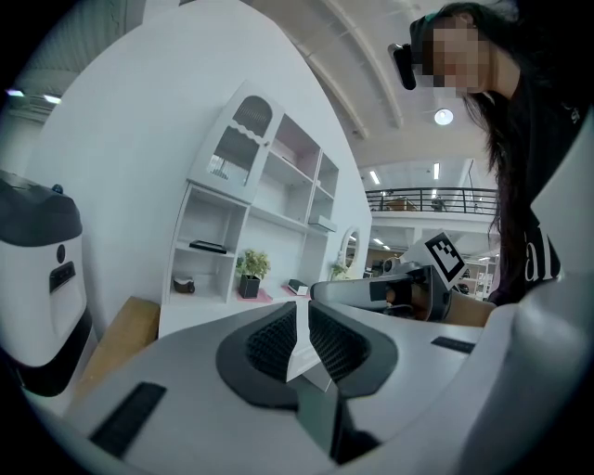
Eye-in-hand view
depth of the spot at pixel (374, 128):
4.345 m
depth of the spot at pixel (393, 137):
4.290 m
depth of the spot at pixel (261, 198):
0.955 m
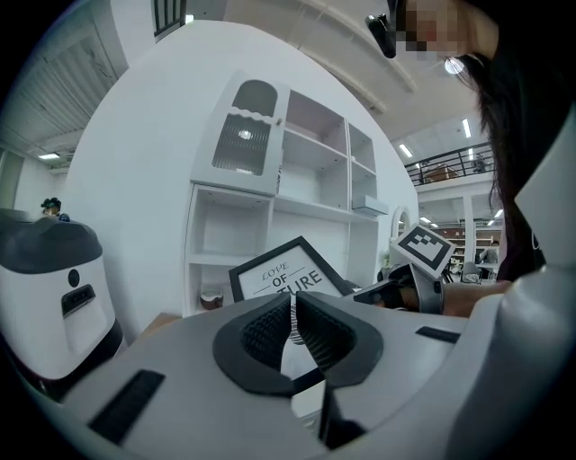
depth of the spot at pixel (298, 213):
0.792 m
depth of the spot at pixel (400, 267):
0.112 m
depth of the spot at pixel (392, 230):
1.318 m
